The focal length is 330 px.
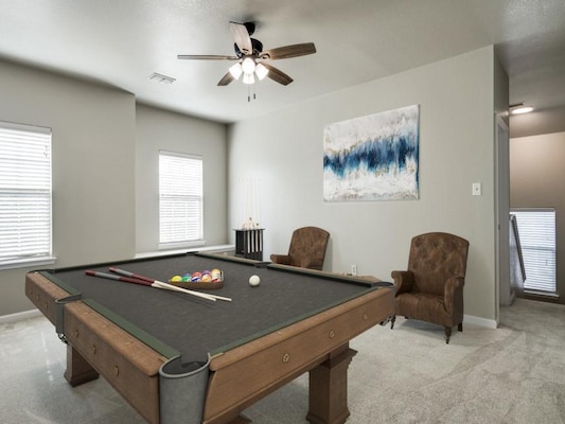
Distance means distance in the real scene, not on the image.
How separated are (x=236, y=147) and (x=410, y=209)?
333cm

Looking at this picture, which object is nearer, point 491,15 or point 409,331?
point 491,15

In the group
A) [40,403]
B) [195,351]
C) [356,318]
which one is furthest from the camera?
[40,403]

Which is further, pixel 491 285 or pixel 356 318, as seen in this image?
pixel 491 285

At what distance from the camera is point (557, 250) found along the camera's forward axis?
19.2 feet

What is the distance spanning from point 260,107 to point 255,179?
1.17 m

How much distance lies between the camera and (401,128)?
150 inches

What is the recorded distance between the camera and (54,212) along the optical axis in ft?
12.5

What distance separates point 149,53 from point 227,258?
2202 mm

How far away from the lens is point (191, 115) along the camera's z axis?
18.0 feet

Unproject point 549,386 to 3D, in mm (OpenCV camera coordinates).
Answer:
(1762, 1151, 2202)

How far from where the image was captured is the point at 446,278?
10.7 ft

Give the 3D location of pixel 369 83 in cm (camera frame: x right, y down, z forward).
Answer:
(107, -159, 409)

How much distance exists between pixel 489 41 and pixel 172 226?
15.5ft

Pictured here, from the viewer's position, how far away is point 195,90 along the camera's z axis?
4352 mm

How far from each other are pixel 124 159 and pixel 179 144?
122 centimetres

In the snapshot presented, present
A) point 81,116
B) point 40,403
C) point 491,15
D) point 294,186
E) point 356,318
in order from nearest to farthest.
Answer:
1. point 356,318
2. point 40,403
3. point 491,15
4. point 81,116
5. point 294,186

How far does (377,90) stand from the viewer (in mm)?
4017

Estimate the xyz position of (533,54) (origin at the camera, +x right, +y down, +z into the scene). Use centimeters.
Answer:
(256, -161, 339)

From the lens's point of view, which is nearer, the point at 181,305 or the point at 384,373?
the point at 181,305

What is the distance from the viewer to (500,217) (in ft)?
12.6

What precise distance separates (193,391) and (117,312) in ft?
2.61

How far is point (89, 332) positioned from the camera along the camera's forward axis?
3.95ft
